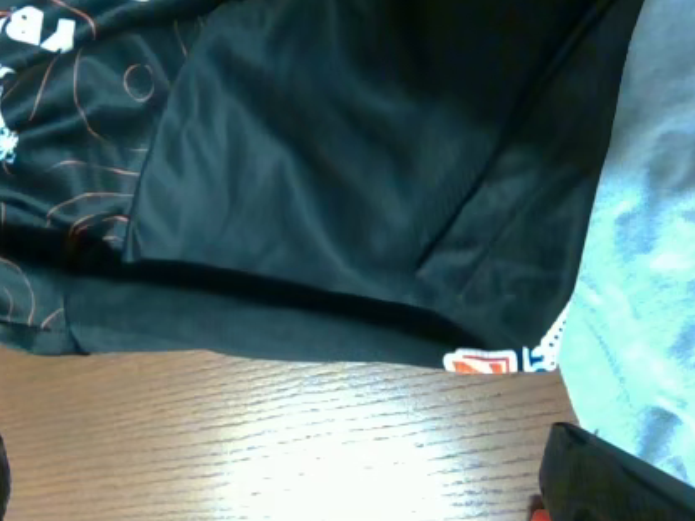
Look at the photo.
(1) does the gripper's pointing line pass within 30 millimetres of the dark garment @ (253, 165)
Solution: Yes.
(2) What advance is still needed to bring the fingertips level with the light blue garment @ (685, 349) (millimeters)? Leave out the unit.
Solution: 90
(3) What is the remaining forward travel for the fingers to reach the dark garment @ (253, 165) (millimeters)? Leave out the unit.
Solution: 157
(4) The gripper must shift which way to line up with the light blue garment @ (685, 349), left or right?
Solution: right
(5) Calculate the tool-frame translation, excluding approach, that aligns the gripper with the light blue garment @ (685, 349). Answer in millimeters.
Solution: 146 to the right; 32 down
